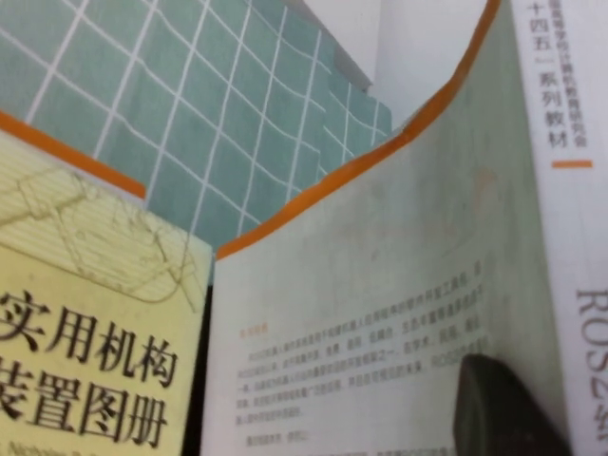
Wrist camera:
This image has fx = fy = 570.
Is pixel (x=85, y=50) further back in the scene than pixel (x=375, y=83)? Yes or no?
No.
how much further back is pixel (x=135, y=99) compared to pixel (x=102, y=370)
From the viewpoint, pixel (x=135, y=99) is farther than pixel (x=102, y=370) by approximately 10.5 cm.
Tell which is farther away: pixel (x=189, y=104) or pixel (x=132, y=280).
Of pixel (x=189, y=104) and pixel (x=132, y=280), the one farther from the camera is pixel (x=189, y=104).
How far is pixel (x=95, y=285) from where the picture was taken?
The range from the camera to pixel (x=95, y=285) is 24.7 cm.
